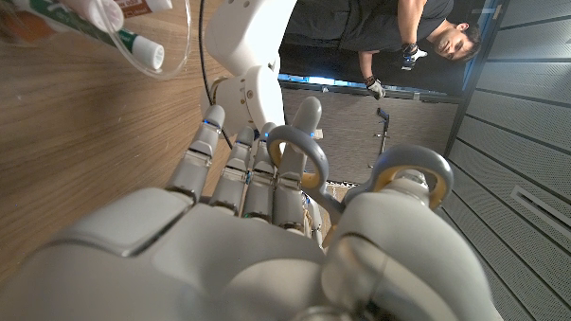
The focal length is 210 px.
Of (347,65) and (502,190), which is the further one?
(347,65)

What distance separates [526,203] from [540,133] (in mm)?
393

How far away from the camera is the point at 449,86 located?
1.898m

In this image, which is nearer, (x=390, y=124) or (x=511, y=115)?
(x=511, y=115)

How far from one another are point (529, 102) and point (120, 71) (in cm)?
208.5

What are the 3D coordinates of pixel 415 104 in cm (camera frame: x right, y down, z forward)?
(120.6, -47.7, 194.4)

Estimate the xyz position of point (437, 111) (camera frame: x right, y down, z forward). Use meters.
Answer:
(1.413, -0.419, 1.932)

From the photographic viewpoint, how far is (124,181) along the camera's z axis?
0.292 m

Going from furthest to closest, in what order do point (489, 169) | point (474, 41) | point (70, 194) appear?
1. point (489, 169)
2. point (474, 41)
3. point (70, 194)

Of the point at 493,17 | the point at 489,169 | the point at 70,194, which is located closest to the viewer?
the point at 70,194

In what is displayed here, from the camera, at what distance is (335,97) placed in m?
2.015

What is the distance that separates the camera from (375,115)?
2.005 metres

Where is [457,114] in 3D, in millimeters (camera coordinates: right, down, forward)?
(1584, -391, 1911)

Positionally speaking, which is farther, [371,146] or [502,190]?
[371,146]

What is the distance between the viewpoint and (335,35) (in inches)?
59.72

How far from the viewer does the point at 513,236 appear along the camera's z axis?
50.34 inches

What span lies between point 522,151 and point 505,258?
0.650 m

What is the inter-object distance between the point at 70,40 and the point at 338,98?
78.11 inches

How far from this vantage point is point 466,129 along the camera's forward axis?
1.851 m

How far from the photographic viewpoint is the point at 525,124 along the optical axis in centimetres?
133.5

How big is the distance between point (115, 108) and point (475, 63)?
2504 mm

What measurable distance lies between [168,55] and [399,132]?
6.909ft

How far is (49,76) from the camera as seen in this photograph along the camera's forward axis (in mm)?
203
